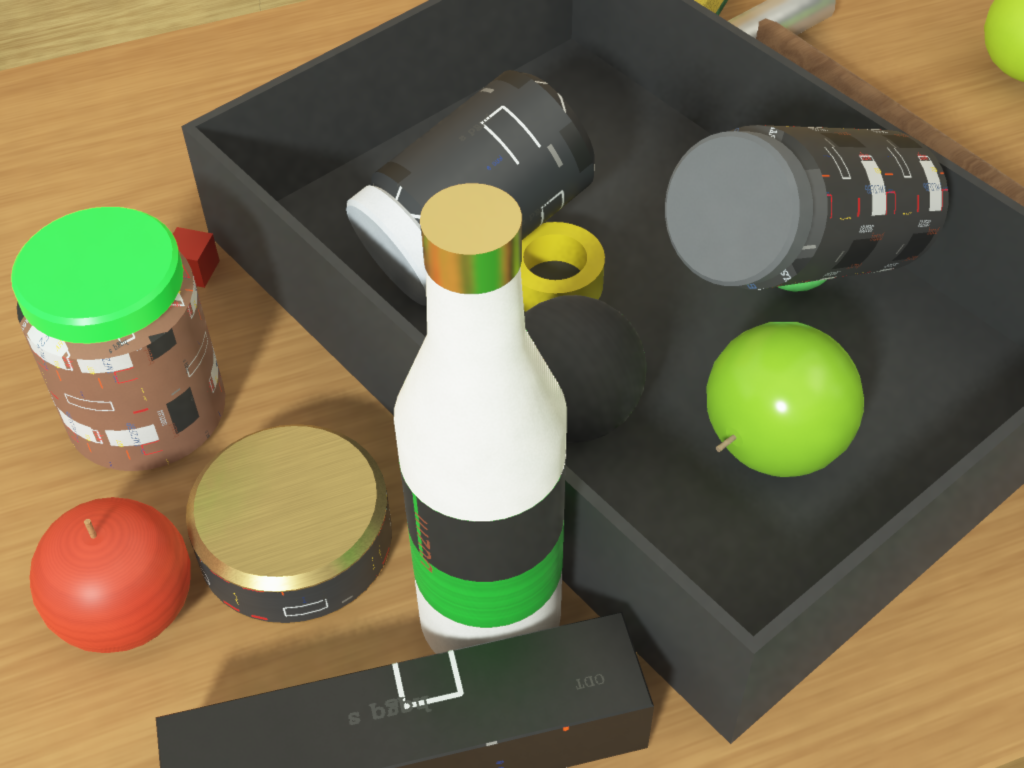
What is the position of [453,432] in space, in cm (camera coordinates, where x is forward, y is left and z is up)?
(45.0, 1.9, -1.6)

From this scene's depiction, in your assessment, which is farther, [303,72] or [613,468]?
[303,72]

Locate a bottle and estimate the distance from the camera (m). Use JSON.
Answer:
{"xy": [481, 434], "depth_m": 0.448}

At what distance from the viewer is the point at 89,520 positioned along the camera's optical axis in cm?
53.4

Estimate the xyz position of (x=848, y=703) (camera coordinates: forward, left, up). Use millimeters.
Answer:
(556, -136, -129)

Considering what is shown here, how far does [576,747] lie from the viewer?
52.7cm

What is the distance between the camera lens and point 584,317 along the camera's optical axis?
59.7 cm

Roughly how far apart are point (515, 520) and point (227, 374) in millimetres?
241

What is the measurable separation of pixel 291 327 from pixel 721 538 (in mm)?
240

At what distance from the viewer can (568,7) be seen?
80.8 cm

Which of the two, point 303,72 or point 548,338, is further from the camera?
point 303,72

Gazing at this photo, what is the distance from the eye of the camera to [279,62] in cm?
82.1

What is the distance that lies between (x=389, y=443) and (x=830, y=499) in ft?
0.67

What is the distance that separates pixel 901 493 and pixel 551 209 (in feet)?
0.70

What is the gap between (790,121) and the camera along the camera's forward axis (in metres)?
0.71

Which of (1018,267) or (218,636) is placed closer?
(218,636)

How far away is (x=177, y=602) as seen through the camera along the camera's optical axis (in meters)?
0.56

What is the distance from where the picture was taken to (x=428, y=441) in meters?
0.46
